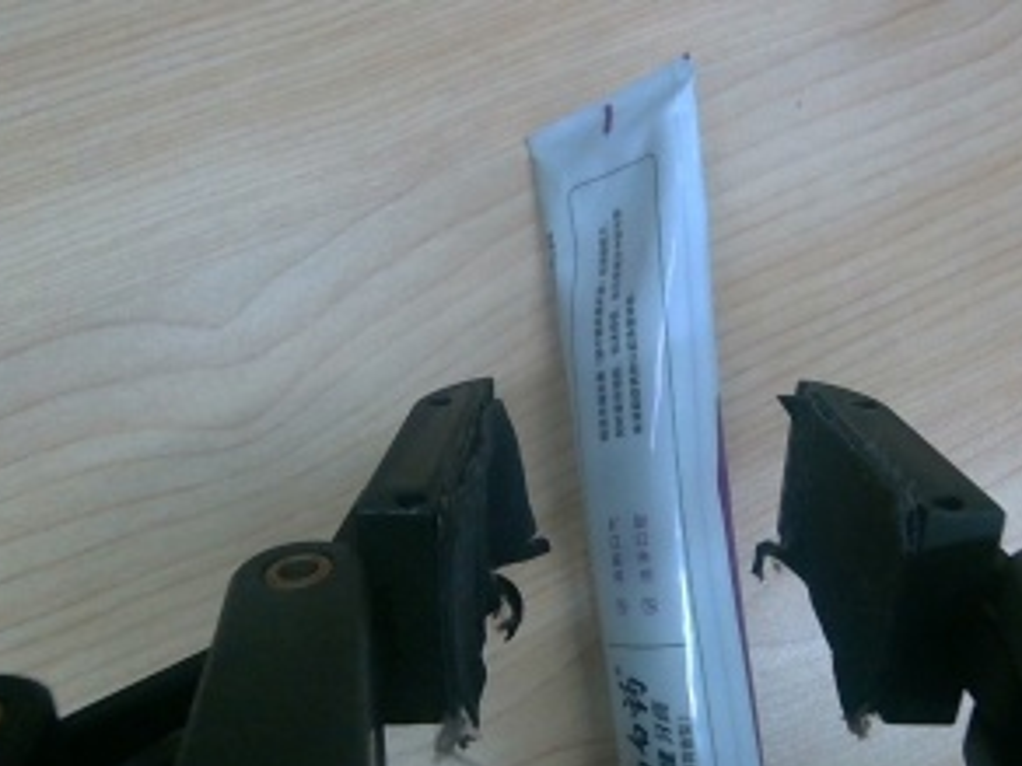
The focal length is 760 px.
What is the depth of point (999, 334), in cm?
19.6
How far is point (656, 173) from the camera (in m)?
0.169
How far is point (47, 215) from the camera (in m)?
0.186
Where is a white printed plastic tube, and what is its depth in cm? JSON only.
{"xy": [617, 155], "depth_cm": 17.5}
